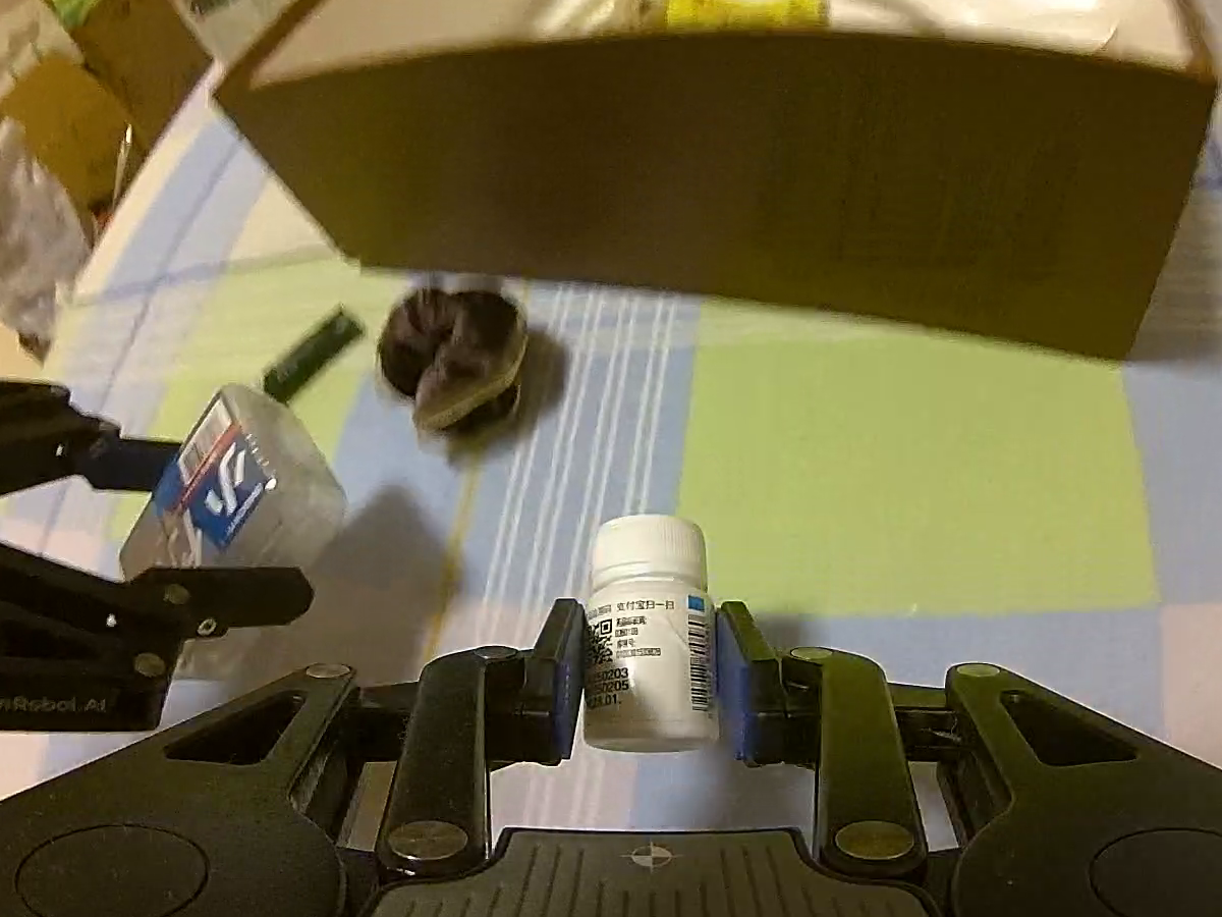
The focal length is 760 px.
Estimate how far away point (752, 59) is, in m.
0.168
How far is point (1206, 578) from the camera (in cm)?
17.7
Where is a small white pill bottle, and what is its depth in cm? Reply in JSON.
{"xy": [649, 641], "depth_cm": 12.8}
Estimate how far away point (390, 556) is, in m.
0.260
